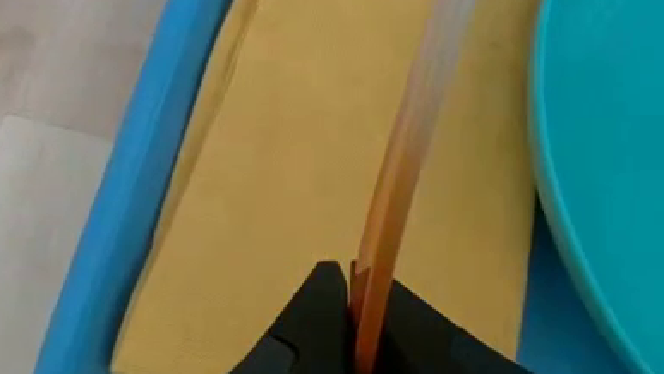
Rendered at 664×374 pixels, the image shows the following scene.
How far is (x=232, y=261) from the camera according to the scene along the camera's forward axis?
0.159 m

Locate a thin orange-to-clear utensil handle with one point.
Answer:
(422, 126)

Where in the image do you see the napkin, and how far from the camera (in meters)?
[283,126], 0.176 meters

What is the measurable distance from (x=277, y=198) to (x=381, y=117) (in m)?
0.046

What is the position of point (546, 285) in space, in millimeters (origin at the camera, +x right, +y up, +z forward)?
(70, -32, 188)

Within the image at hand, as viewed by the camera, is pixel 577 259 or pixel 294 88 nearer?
pixel 577 259

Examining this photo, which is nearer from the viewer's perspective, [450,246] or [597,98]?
[450,246]

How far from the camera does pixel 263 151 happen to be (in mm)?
172

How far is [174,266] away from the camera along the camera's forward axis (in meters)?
0.153

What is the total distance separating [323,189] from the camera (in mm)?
174

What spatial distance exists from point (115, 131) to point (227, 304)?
7.0cm

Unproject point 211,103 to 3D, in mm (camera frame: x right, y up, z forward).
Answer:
(-38, 26, 173)

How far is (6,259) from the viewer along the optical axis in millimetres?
159

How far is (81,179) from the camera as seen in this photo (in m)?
0.171

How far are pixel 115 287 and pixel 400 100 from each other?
0.107m

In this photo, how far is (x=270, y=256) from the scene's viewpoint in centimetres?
16.3

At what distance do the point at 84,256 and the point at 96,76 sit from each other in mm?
68

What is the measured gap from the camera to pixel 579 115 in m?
0.199

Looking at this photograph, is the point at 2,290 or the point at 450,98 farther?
the point at 450,98
